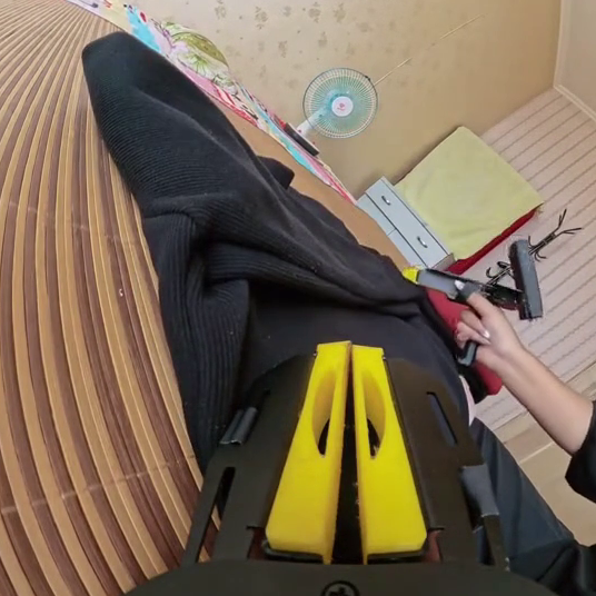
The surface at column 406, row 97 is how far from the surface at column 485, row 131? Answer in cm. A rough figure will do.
152 cm.
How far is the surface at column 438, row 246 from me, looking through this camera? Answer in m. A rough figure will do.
2.83 m.
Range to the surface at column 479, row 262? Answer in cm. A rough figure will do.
300 cm.
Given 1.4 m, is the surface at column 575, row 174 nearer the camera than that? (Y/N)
N.
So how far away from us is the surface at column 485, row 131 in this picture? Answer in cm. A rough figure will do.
319 cm.
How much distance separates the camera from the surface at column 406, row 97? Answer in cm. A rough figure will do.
246 cm.
